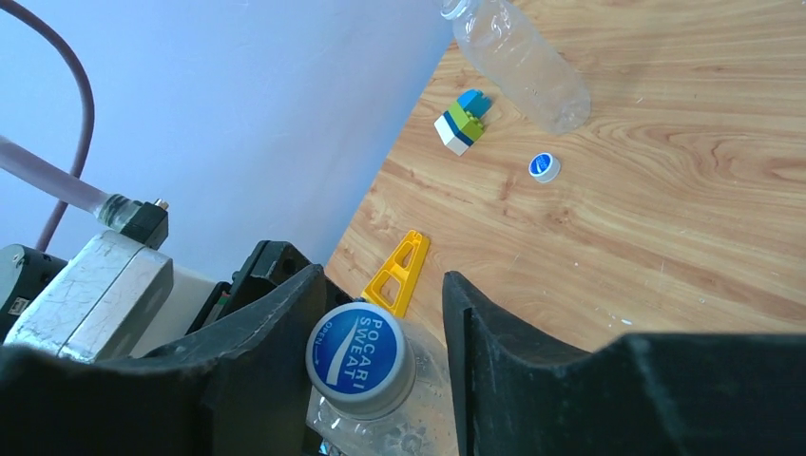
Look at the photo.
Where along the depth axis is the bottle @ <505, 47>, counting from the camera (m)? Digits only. 0.362
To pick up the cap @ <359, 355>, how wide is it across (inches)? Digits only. 1.1
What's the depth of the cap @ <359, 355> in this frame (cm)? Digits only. 11.3
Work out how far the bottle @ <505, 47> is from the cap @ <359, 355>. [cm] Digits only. 33.3
